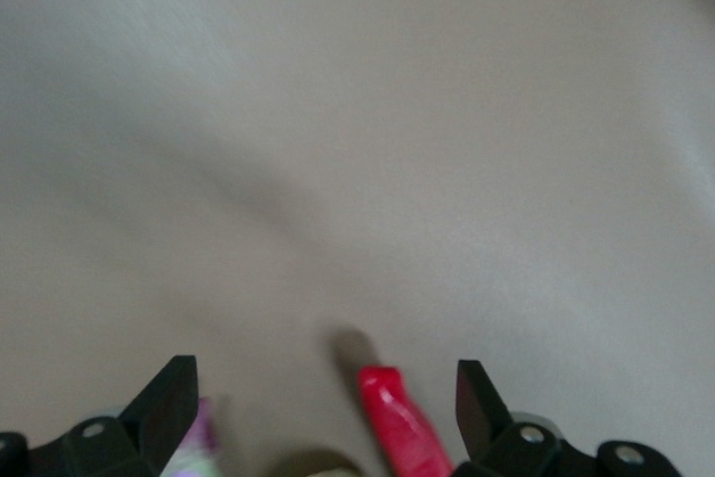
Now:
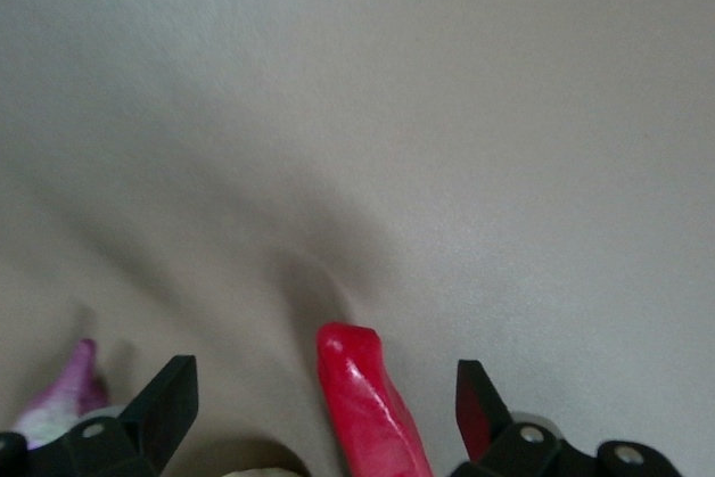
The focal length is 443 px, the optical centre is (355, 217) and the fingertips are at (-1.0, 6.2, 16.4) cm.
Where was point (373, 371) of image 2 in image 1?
[400, 394]
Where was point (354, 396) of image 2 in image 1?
[387, 413]
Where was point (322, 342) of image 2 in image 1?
[361, 379]
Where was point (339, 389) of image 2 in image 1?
[376, 410]
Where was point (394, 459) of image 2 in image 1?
[419, 452]
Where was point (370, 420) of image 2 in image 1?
[400, 428]
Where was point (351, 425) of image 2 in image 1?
[387, 432]
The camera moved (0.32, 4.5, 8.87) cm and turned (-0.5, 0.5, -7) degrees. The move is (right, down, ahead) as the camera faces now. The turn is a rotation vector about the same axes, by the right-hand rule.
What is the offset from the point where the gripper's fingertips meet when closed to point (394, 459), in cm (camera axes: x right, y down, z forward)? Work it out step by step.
Same point in image 1: (419, 452)
Lens distortion: small
Corrected for the turn = (419, 452) rotated by (0.5, -0.5, 7) degrees = (386, 453)
Disparity in x = 386 - 394 = -8 px, too small to triangulate
Estimated depth ≈ 17.1 cm
Right of the camera = (x - centre x) · depth / focal length = (394 - 355) · 17.1 / 443 = 1.5 cm
Down from the camera = (y - centre y) · depth / focal length = (459 - 217) · 17.1 / 443 = 9.3 cm
From the fingertips = (right, down, depth) - fingertips = (1.5, 9.3, 17.1) - (-1.0, 6.2, 16.4) = (2.5, 3.1, 0.7) cm
Between the fingers? no
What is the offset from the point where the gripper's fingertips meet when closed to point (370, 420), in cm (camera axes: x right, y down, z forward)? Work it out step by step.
Same point in image 1: (400, 428)
Lens distortion: small
Corrected for the turn = (400, 428) rotated by (0.5, -0.5, 7) degrees = (370, 427)
Disparity in y = 427 - 420 = 7 px, too small to triangulate
Estimated depth ≈ 16.7 cm
Right of the camera = (x - centre x) · depth / focal length = (370 - 355) · 16.7 / 443 = 0.6 cm
Down from the camera = (y - centre y) · depth / focal length = (420 - 217) · 16.7 / 443 = 7.7 cm
From the fingertips = (right, down, depth) - fingertips = (0.6, 7.7, 16.7) - (-1.0, 6.2, 16.4) = (1.6, 1.5, 0.3) cm
Between the fingers? maybe
